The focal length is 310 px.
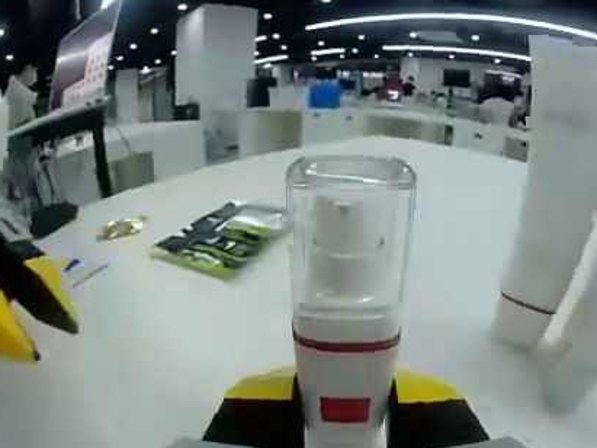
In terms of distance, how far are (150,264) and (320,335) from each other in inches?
10.06

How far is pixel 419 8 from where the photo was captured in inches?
143.46

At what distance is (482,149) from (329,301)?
2.351 metres

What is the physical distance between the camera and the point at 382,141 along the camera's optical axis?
921 millimetres

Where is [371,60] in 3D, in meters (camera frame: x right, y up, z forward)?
(1.289, 3.183, 5.225)

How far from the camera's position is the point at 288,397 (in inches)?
3.27

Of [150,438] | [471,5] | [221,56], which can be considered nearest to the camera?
[150,438]

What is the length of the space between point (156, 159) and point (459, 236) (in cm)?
200.6

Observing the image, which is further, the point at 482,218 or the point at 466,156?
the point at 466,156

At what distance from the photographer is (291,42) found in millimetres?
5324

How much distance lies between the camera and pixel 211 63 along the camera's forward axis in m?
4.215

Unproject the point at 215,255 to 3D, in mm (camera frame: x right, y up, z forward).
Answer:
(-78, -28, 281)

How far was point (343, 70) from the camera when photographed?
5.403m

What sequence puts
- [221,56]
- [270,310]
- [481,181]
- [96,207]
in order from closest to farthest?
[270,310]
[96,207]
[481,181]
[221,56]

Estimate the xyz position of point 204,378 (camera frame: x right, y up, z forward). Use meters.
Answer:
(-0.057, -0.087, 0.155)

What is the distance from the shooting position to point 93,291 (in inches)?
9.26

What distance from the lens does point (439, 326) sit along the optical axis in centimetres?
18.2

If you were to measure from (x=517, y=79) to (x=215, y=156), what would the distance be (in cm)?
485.2

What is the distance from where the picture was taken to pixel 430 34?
4523mm

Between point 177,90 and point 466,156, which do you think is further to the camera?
point 177,90

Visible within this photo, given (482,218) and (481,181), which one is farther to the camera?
(481,181)

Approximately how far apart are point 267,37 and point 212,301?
20.478 ft
